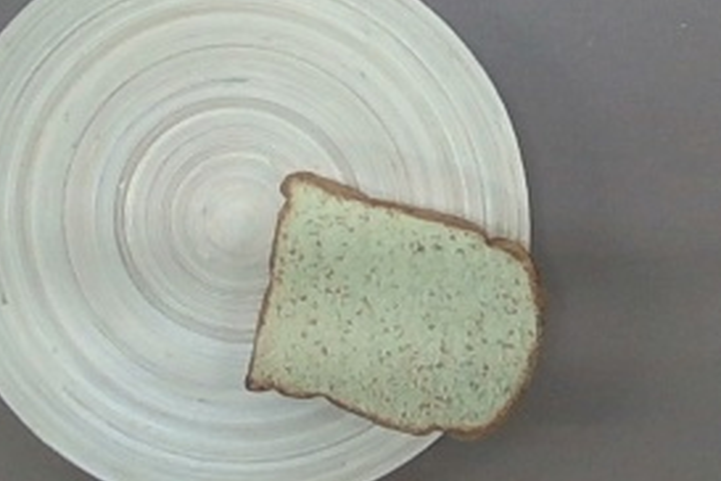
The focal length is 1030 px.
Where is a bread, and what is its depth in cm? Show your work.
Pixel: (400, 315)
Opposite edges: (271, 279), (536, 351)
Span in pixels = sqrt((536 - 271)**2 + (351 - 279)**2) = 275 px
True span ~ 13.9 cm
Distance from the camera = focal length * true span / span in pixels = 1030 * 13.9 / 275 = 52.1 cm
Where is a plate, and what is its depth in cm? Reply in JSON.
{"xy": [143, 107], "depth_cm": 53.2}
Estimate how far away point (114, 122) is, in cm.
53.2
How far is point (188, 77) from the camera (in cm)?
52.9
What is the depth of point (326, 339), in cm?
52.1
